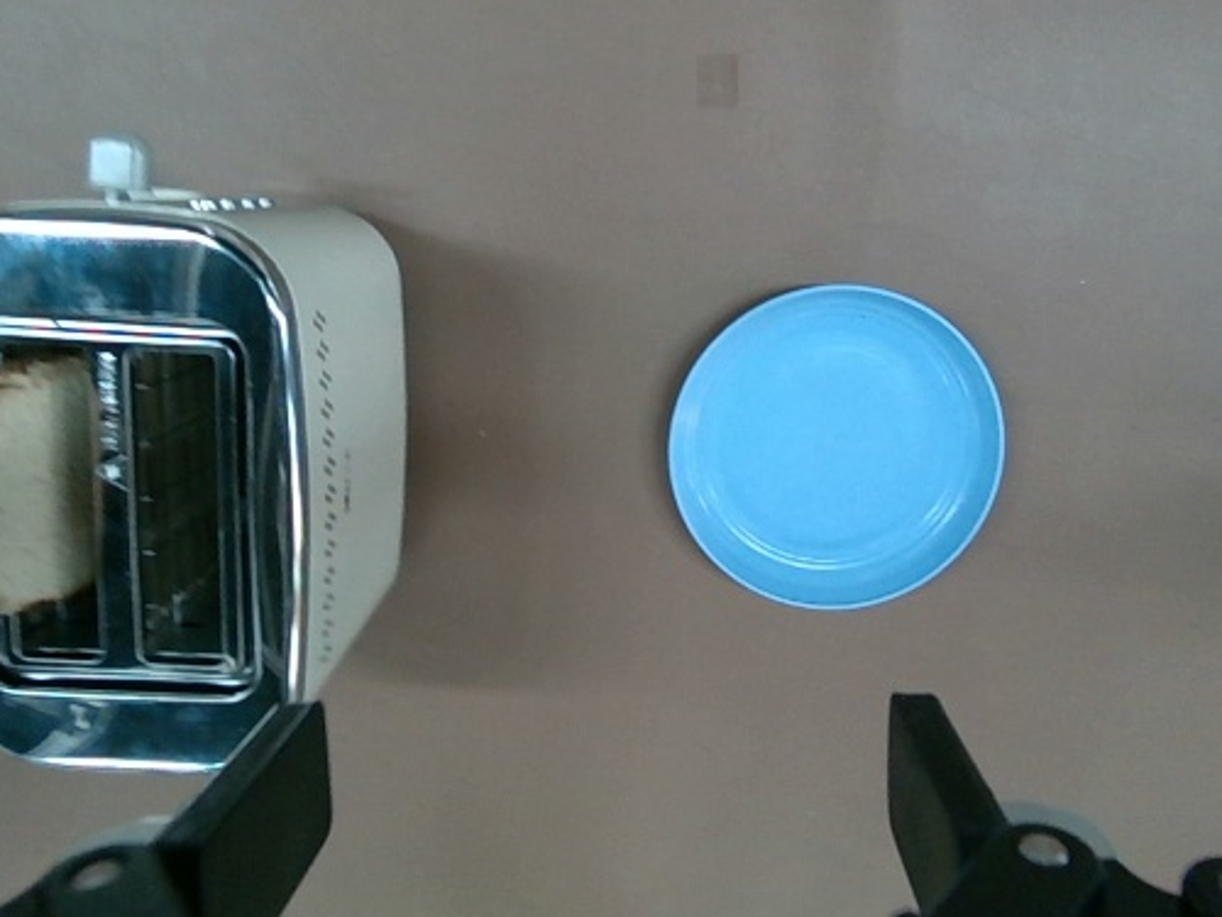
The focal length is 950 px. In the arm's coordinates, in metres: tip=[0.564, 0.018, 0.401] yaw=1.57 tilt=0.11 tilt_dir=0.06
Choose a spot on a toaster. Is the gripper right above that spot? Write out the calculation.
Toaster: pixel (235, 324)
Going straight down, the gripper lands at: (652, 327)
Error right in the picture ~ -0.163 m
Error up in the picture ~ 0.035 m
Picture right, in the arm's axes = (cos(yaw), sin(yaw)) = (cos(1.57), sin(1.57)) = (0.001, 1.000)
Picture up, in the arm's axes = (-sin(yaw), cos(yaw)) = (-1.000, 0.001)
Move = error right * picture right + error up * picture up = -0.163 * (0.001, 1.000) + 0.035 * (-1.000, 0.001) = (-0.035, -0.163) m
New position = tip + move = (0.564, 0.018) + (-0.035, -0.163) = (0.529, -0.145) m
Distance to move = sqrt((-0.035)**2 + (-0.163)**2) = 0.167 m
Lined up (within 0.02 m)? 0.167 >= 0.02, so no
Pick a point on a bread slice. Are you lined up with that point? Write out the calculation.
Bread slice: pixel (1, 443)
Going straight down, the gripper lands at: (652, 327)
Error right in the picture ~ -0.248 m
Error up in the picture ~ -0.005 m
Picture right, in the arm's axes = (cos(yaw), sin(yaw)) = (cos(1.57), sin(1.57)) = (0.001, 1.000)
Picture up, in the arm's axes = (-sin(yaw), cos(yaw)) = (-1.000, 0.001)
Move = error right * picture right + error up * picture up = -0.248 * (0.001, 1.000) + (-0.005) * (-1.000, 0.001) = (0.005, -0.248) m
New position = tip + move = (0.564, 0.018) + (0.005, -0.248) = (0.569, -0.230) m
Distance to move = sqrt(0.005**2 + (-0.248)**2) = 0.248 m
Lined up (within 0.02 m)? 0.248 >= 0.02, so no
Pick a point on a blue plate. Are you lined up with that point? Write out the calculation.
Blue plate: pixel (839, 419)
Going straight down, the gripper lands at: (652, 327)
Error right in the picture ~ 0.110 m
Error up in the picture ~ -0.058 m
Picture right, in the arm's axes = (cos(yaw), sin(yaw)) = (cos(1.57), sin(1.57)) = (0.001, 1.000)
Picture up, in the arm's axes = (-sin(yaw), cos(yaw)) = (-1.000, 0.001)
Move = error right * picture right + error up * picture up = 0.110 * (0.001, 1.000) + (-0.058) * (-1.000, 0.001) = (0.058, 0.110) m
New position = tip + move = (0.564, 0.018) + (0.058, 0.110) = (0.622, 0.128) m
Distance to move = sqrt(0.058**2 + 0.110**2) = 0.124 m
Lined up (within 0.02 m)? 0.124 >= 0.02, so no
